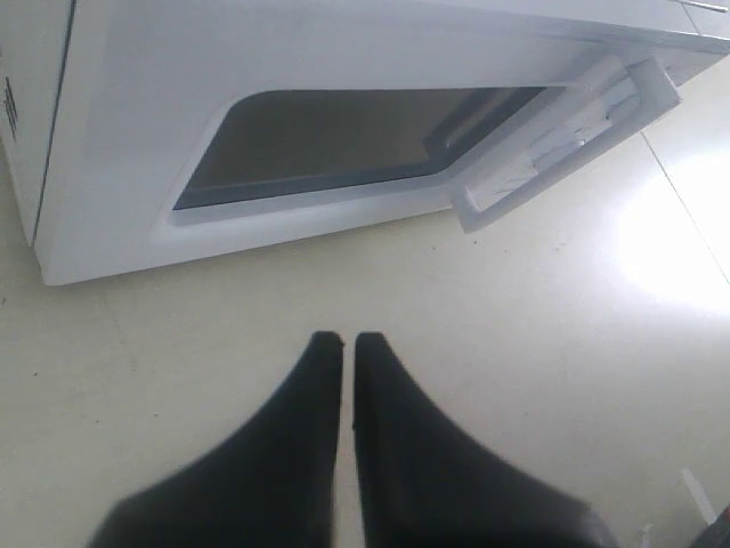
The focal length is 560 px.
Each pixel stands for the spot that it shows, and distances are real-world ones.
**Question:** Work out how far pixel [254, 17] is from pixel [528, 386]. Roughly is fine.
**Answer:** approximately 42cm

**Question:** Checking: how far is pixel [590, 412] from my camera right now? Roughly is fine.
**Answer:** approximately 53cm

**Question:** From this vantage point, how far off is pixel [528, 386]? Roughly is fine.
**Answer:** approximately 51cm

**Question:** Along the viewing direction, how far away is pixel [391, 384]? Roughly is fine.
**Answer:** approximately 9cm

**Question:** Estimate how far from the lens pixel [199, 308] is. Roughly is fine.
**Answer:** approximately 39cm

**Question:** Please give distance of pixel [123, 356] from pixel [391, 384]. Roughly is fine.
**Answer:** approximately 30cm

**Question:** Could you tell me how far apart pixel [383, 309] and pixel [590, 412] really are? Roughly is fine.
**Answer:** approximately 23cm

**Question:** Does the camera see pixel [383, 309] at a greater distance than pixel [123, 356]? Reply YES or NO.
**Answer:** YES

